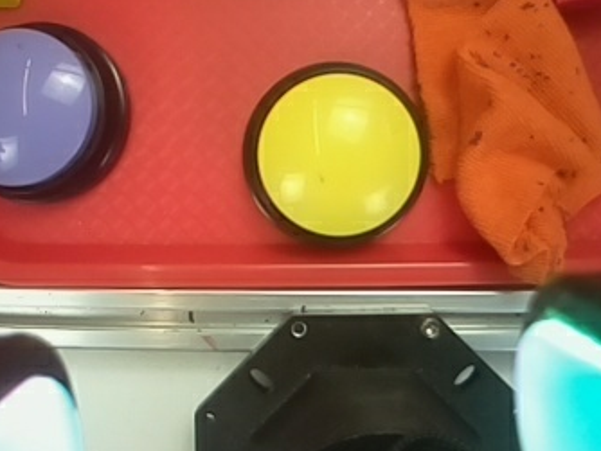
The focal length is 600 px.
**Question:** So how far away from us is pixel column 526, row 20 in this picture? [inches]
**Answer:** 10

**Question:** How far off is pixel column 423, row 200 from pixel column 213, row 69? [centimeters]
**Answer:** 12

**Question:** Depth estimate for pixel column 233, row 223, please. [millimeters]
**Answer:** 288

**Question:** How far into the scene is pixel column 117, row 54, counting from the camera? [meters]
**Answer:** 0.28

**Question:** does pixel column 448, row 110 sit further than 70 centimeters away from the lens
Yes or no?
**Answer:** no

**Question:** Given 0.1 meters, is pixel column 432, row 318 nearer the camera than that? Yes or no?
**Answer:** no

